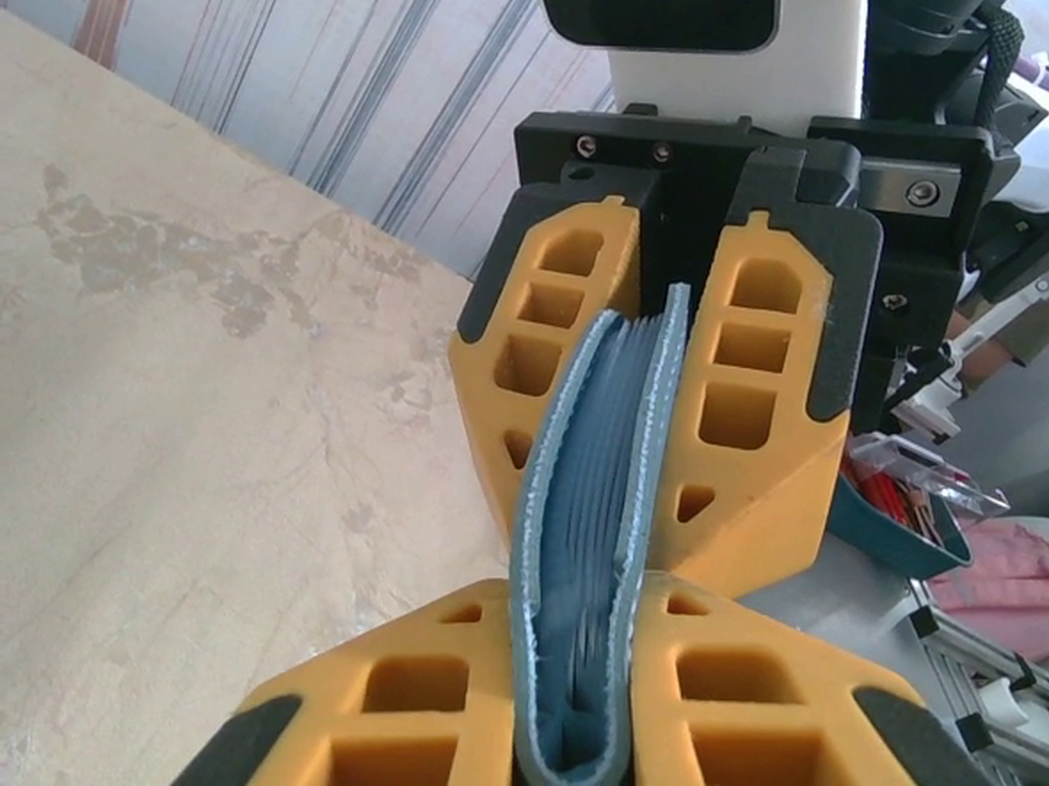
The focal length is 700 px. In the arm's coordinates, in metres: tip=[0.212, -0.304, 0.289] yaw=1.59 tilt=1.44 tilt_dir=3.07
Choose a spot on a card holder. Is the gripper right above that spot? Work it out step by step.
Card holder: pixel (600, 465)
Where the gripper would land: (567, 607)
Gap right in the image ≈ -0.009 m (as if seen from straight overhead; perspective puts the point's pixel right of the landing spot)
Gap up in the image ≈ 0.004 m
Image right, in the arm's axes = (cos(yaw), sin(yaw)) = (cos(1.59), sin(1.59)) = (-0.019, 1.000)
Image up, in the arm's axes = (-sin(yaw), cos(yaw)) = (-1.000, -0.019)
Move = gap right * image right + gap up * image up = -0.009 * (-0.019, 1.000) + 0.004 * (-1.000, -0.019) = (-0.004, -0.009) m
Target = tip + move = (0.212, -0.304) + (-0.004, -0.009) = (0.208, -0.313) m
Length of the move = sqrt((-0.004)^2 + (-0.009)^2) = 0.010 m
Lined up (within 0.02 m)? 0.010 < 0.02, so yes
